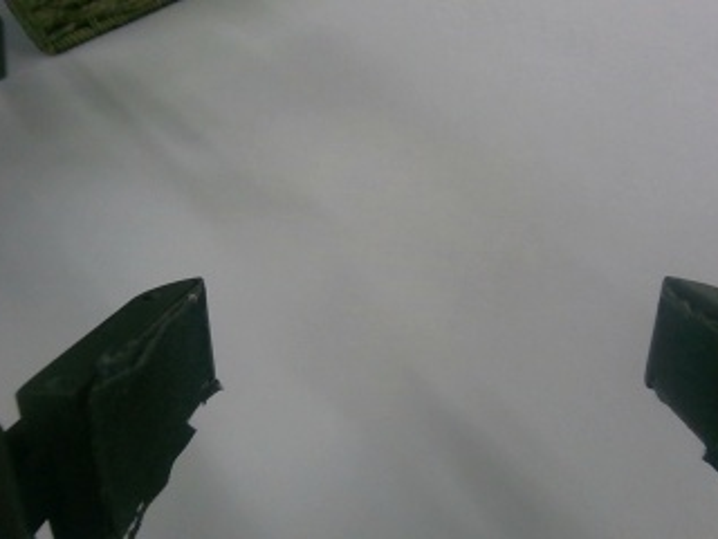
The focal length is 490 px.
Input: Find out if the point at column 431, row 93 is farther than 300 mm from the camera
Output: No.
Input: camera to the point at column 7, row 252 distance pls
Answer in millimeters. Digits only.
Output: 223
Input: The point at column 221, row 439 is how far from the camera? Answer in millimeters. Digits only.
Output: 169
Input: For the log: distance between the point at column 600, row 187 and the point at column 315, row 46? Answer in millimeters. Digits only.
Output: 180
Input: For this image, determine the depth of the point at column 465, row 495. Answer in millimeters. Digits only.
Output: 151
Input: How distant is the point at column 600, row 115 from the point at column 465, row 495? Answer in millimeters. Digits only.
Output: 192
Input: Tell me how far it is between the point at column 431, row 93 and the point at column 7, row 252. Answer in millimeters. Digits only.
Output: 214
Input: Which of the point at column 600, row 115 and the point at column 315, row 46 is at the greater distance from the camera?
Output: point at column 315, row 46
